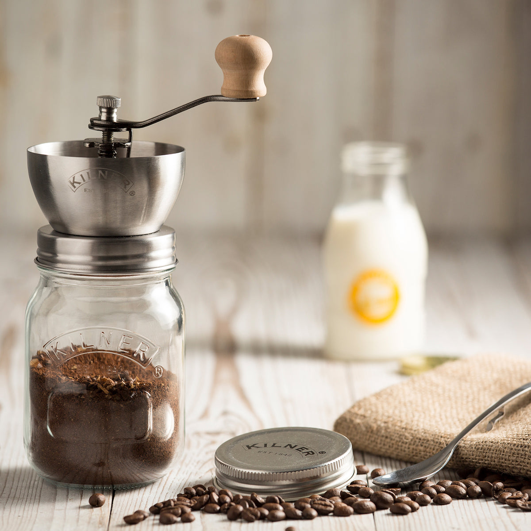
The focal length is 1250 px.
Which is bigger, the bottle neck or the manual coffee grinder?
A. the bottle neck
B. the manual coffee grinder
B. the manual coffee grinder
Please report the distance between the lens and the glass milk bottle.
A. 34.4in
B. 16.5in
A. 34.4in
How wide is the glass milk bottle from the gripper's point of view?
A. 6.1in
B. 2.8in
B. 2.8in
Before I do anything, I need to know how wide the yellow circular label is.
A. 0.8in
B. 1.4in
B. 1.4in
